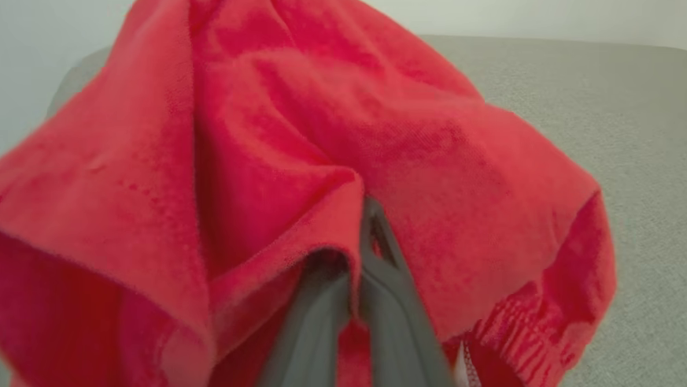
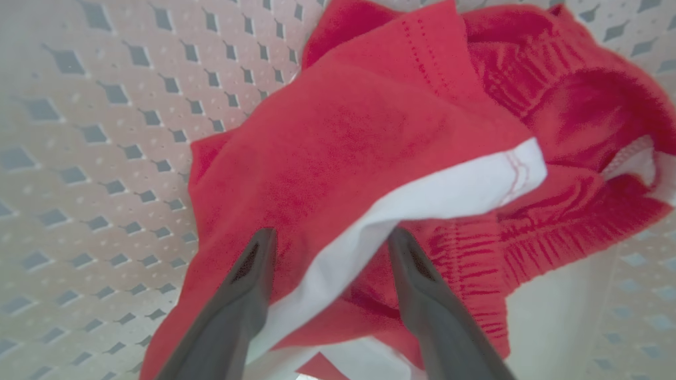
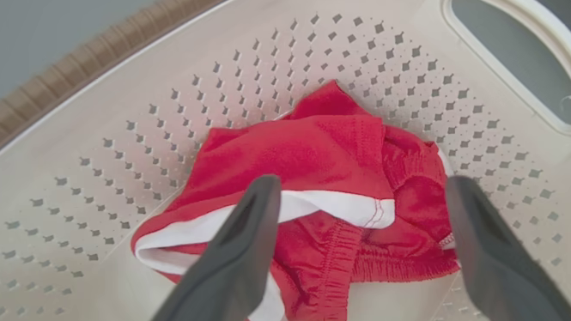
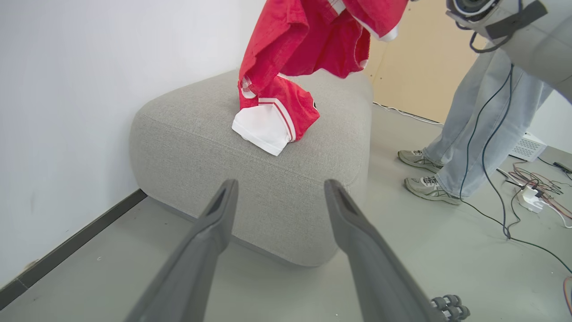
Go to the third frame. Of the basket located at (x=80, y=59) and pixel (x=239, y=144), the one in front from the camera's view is the basket located at (x=80, y=59).
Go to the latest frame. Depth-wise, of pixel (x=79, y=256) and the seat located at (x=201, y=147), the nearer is the seat located at (x=201, y=147).
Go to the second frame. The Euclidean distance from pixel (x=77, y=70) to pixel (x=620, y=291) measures 19.4 cm.
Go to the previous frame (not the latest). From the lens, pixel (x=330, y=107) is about 26.3 cm away.
